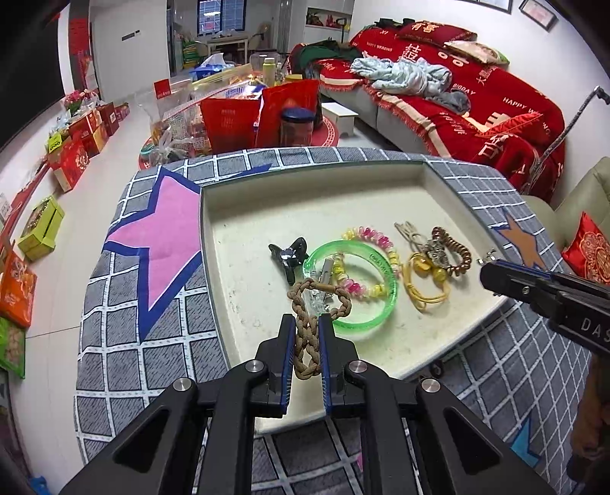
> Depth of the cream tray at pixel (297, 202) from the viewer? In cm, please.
25
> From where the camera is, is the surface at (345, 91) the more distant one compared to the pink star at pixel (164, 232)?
yes
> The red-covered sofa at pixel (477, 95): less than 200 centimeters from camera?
yes
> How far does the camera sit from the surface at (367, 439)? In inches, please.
2
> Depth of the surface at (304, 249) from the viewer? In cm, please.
19
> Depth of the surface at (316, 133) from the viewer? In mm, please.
771
